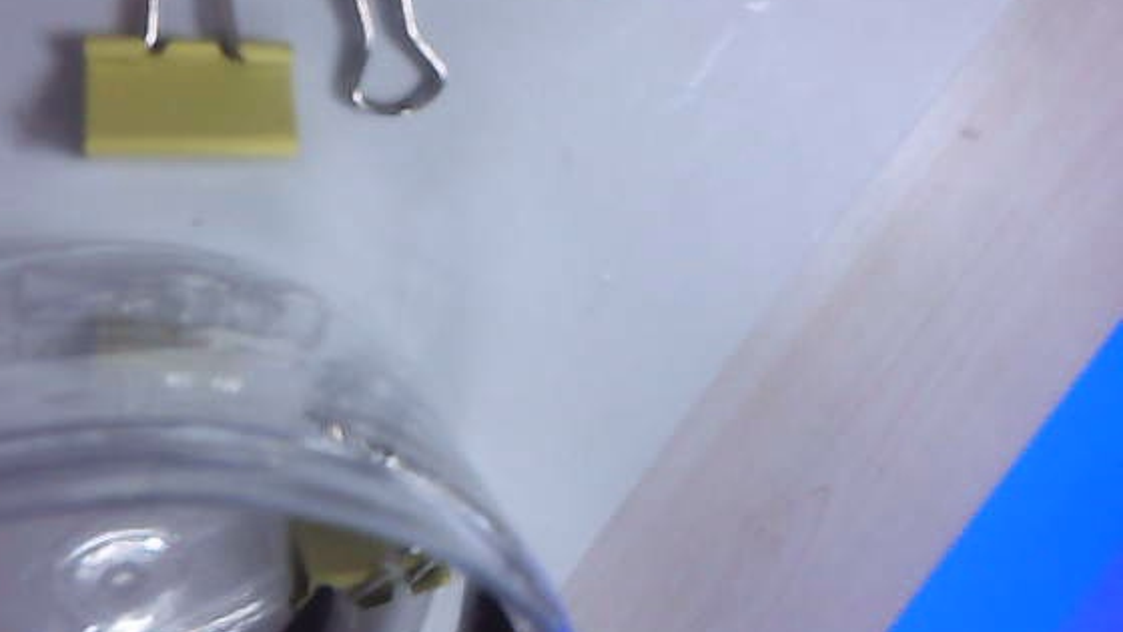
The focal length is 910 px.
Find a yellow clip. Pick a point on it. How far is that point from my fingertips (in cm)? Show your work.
Where the fingertips would meet: at (409, 610), depth ≈ 9.5 cm
Yellow clip: at (175, 101), depth ≈ 11.6 cm
Forward = object depth - fingertip depth = 11.6 - 9.5 = 2.1 cm
Right of the fingertips ≈ -3.2 cm
Down from the fingertips ≈ -5.6 cm
Distance = √(forward² + right² + down²) = √(2.1² + (-3.2)² + (-5.6)²) = 6.8 cm
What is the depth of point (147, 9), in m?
0.118
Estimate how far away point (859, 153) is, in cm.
16.3
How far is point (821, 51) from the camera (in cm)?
15.5
